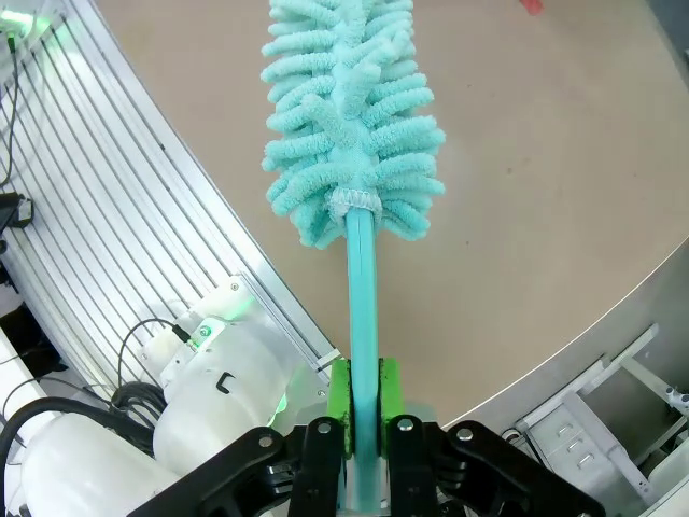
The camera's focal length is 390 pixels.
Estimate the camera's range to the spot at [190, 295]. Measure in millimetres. 587 millimetres.
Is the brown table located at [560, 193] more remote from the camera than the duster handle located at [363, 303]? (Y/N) Y.
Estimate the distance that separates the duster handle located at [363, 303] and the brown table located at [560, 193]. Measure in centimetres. 33.2 centimetres.
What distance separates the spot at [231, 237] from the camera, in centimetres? 55.3 centimetres.
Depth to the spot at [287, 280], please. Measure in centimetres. 40.9 centimetres.
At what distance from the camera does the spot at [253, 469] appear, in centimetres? 8.6 centimetres.
